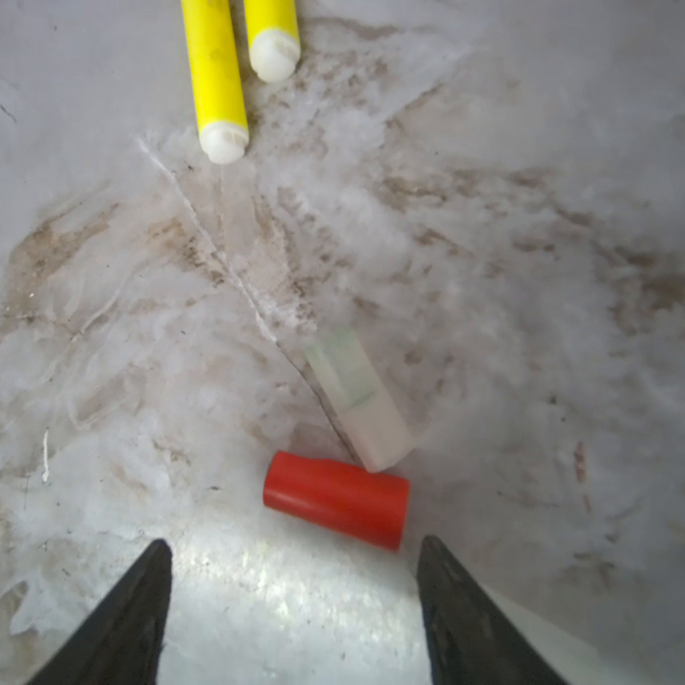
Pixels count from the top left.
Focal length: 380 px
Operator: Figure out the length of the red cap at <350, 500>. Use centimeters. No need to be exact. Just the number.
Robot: 4
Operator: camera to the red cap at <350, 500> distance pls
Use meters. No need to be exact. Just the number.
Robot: 0.10
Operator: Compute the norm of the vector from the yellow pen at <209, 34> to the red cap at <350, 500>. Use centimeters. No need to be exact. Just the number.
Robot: 13
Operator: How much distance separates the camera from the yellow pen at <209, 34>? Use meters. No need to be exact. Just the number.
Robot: 0.12
